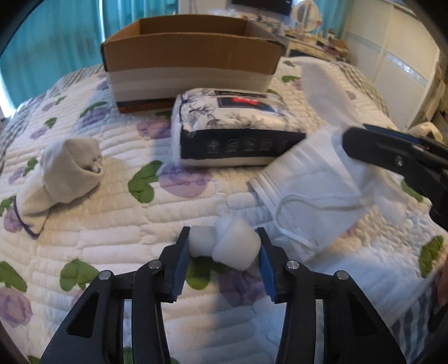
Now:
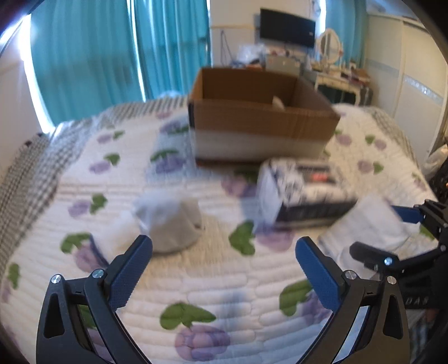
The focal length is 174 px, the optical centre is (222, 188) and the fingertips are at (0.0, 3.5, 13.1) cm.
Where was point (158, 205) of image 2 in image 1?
[50, 147]
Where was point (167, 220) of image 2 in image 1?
[54, 161]
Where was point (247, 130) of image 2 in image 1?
[162, 62]
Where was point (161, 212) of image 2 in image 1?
[50, 154]
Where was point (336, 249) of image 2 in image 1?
[272, 198]
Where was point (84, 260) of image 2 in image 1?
[10, 221]
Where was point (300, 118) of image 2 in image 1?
[226, 43]
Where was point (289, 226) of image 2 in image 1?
[204, 165]
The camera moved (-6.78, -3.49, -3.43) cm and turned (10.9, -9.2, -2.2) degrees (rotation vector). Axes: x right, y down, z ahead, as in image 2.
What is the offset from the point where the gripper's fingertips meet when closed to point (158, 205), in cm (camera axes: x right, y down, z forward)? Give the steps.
Same point in image 1: (50, 147)
Lens distortion: too large to triangulate
Estimated depth ~ 14.7 cm
Right of the camera ~ -5.7 cm
Down from the camera ~ 1.5 cm
Offset = (right, down, depth) - fingertips = (-5.7, 1.5, 14.7) - (0.0, 3.5, 13.1) = (-5.7, -2.0, 1.6) cm
Would the fingertips close on that exact spot? no
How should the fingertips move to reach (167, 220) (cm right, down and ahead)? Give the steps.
Same point in image 1: (54, 161)
Lens distortion: too large to triangulate
Estimated depth ~ 14.2 cm
Right of the camera ~ -4.7 cm
Down from the camera ~ 2.7 cm
Offset = (right, down, depth) - fingertips = (-4.7, 2.7, 14.2) - (0.0, 3.5, 13.1) = (-4.7, -0.8, 1.1) cm
Would the fingertips close on that exact spot? maybe
